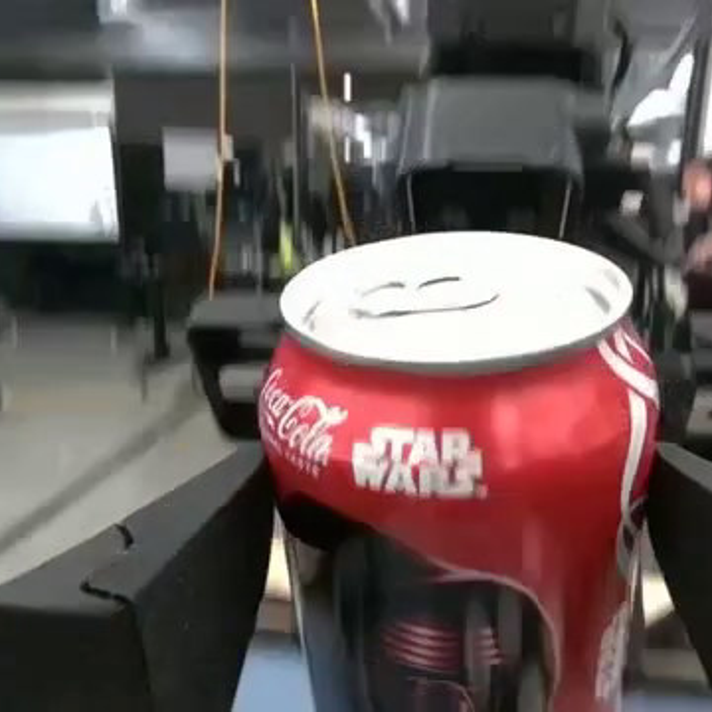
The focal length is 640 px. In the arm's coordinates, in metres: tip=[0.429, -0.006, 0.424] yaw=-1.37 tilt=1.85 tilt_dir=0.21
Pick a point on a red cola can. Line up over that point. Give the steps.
Red cola can: at (459, 408)
Going straight down, the gripper lands at: (459, 470)
Offset right in the picture ≈ -0.003 m
Offset up in the picture ≈ -0.031 m, after correcting for the viewing angle (in raw pixels, the point is above the landing spot)
Picture right, in the arm's axes = (cos(yaw), sin(yaw)) = (cos(-1.37), sin(-1.37)) = (0.199, -0.980)
Picture up, in the arm's axes = (-sin(yaw), cos(yaw)) = (0.980, 0.199)
Move = offset right · picture right + offset up · picture up = -0.003 · (0.199, -0.980) + (-0.031) · (0.980, 0.199) = (-0.031, -0.003) m
New position = tip + move = (0.429, -0.006) + (-0.031, -0.003) = (0.398, -0.009) m
Distance to move = √((-0.031)² + (-0.003)²) = 0.031 m
Already lined up (within 0.02 m)? 0.031 ≥ 0.02, so no
